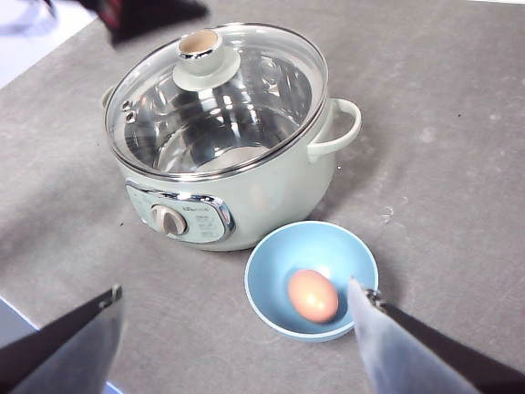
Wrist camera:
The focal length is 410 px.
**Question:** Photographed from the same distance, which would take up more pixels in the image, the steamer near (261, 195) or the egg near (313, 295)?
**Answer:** the steamer

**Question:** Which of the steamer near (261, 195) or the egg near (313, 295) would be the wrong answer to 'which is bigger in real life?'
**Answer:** the egg

